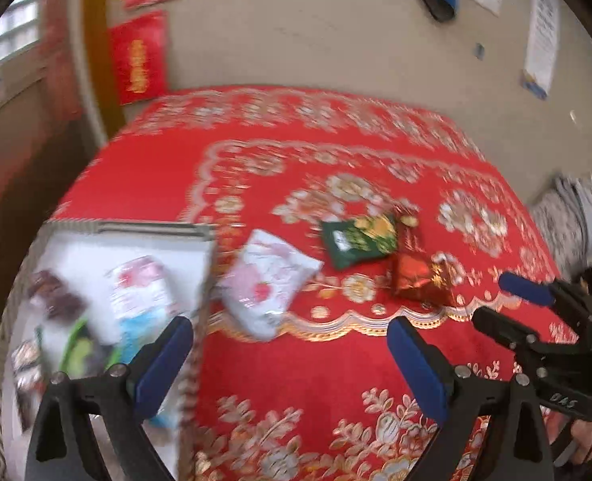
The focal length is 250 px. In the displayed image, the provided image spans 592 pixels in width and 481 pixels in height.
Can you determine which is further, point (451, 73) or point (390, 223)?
point (451, 73)

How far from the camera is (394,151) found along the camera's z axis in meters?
0.37

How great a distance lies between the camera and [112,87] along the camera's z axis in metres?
0.44

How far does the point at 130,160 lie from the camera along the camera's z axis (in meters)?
0.30

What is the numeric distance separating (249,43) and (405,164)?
1.540ft

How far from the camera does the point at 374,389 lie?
15.3cm

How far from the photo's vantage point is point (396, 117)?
1.589ft

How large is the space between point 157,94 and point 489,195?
794 millimetres

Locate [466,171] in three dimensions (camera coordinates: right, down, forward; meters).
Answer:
(0.332, -0.137, 0.380)

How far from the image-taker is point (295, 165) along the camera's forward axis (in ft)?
1.01

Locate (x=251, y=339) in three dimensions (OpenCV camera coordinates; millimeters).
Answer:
(-32, 73, 170)

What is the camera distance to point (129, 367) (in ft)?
0.21

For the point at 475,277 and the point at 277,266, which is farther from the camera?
the point at 475,277

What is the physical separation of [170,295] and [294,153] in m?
0.25

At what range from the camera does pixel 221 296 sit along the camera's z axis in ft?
0.57

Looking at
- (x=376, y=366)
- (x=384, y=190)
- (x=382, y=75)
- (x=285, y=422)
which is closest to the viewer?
(x=285, y=422)

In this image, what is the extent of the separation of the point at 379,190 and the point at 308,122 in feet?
0.64

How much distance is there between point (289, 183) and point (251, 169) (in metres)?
0.05

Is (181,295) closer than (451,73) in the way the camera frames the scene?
Yes

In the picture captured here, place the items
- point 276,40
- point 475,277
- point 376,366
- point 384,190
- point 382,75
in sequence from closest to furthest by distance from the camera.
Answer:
point 376,366
point 475,277
point 384,190
point 276,40
point 382,75

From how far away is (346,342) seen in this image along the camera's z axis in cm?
17.5

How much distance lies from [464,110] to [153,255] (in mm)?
867

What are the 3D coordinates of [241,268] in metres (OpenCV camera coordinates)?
(-0.041, 0.021, 0.183)
